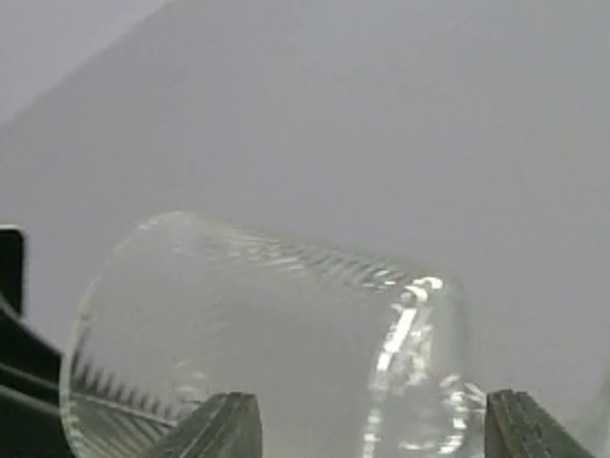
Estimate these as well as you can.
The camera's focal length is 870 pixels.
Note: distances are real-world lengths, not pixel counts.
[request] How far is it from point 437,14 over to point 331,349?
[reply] around 65.8 centimetres
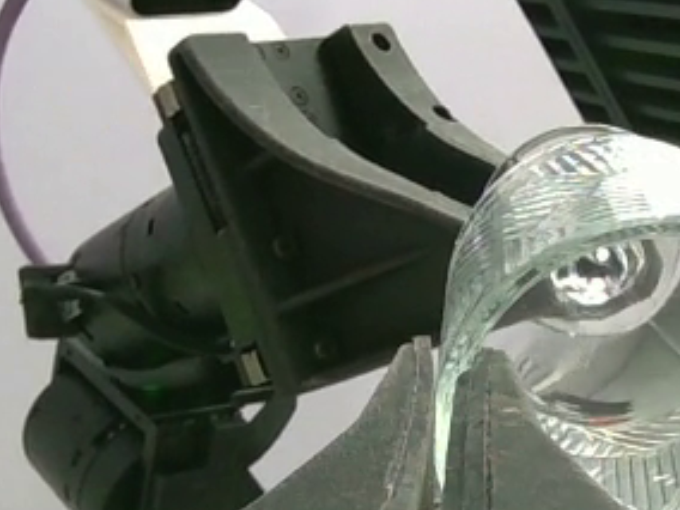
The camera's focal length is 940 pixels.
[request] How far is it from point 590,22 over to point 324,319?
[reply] around 279.1 centimetres
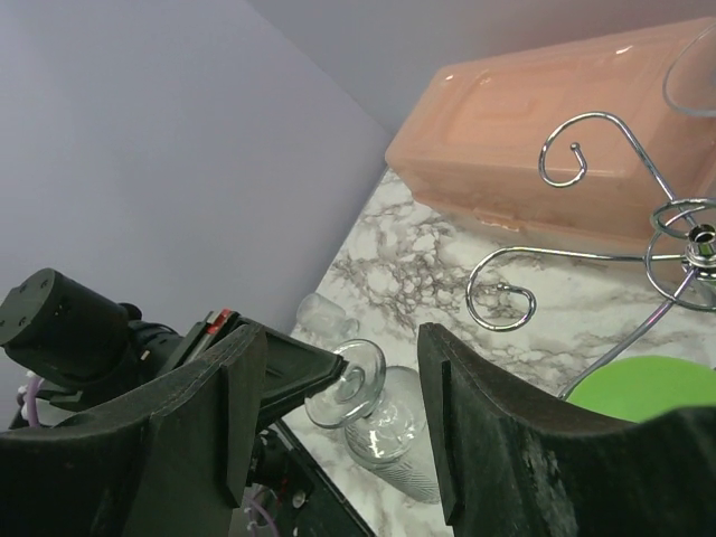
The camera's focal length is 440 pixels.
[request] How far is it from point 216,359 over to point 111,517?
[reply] around 4.6 centimetres
